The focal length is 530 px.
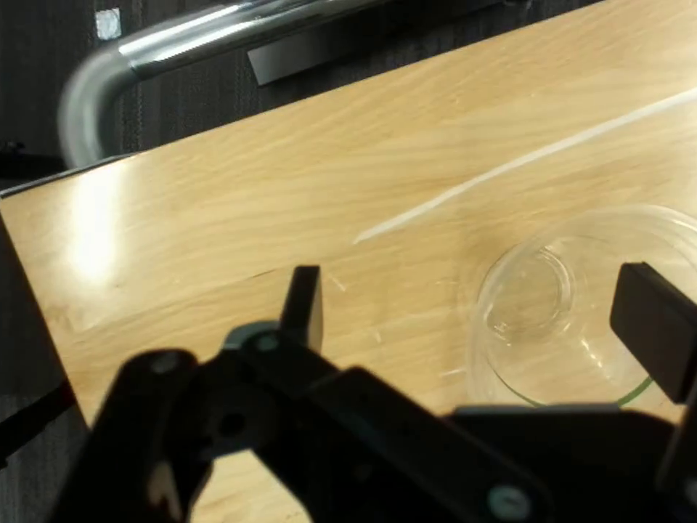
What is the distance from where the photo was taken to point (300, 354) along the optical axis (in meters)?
0.105

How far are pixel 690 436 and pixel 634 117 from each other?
209mm

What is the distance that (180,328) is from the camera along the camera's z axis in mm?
270

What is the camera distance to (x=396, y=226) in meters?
0.255

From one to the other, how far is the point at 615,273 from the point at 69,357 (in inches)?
10.66

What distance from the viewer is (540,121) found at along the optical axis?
0.245 meters

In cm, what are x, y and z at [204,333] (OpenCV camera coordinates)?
(-7.1, 3.6, 26.9)

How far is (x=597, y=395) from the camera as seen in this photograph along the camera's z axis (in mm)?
249

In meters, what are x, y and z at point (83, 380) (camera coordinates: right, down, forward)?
(-0.132, 0.060, 0.278)

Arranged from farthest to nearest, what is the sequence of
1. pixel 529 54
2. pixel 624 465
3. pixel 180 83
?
pixel 180 83
pixel 529 54
pixel 624 465

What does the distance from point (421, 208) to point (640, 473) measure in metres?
0.187

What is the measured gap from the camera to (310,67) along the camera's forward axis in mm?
1110

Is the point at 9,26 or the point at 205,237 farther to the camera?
the point at 9,26

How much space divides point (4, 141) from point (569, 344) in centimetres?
132.8

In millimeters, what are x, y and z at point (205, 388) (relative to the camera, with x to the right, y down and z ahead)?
(-27, 25, 105)

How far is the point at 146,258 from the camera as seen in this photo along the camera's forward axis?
0.270m

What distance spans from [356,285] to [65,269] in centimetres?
14.4

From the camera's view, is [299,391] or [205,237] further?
[205,237]

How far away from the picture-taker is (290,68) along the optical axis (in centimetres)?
111.4

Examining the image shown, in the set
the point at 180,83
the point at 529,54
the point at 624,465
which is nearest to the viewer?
the point at 624,465

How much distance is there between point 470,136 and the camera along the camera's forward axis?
0.249 m

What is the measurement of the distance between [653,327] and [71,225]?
0.258m

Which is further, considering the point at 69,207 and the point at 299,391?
the point at 69,207
